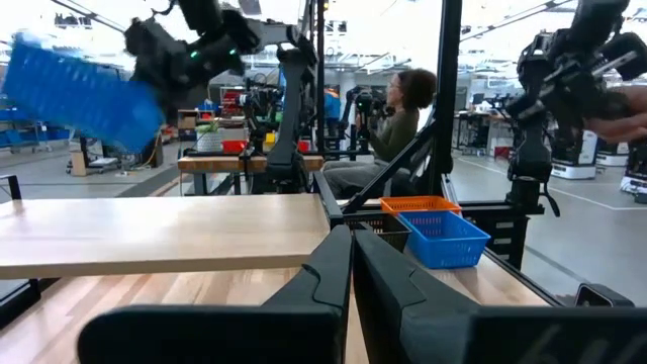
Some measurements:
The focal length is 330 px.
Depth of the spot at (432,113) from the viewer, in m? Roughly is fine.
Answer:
0.76 meters, roughly.
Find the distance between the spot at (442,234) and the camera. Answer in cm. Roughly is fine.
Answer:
Around 67 centimeters.
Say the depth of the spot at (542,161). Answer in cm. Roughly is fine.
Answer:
I'd say 78 centimeters.
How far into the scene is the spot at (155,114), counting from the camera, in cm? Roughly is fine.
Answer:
Approximately 42 centimeters.
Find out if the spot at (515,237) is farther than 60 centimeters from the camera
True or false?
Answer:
true
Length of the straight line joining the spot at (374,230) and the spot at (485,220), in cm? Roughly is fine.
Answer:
Straight line: 32 centimeters.
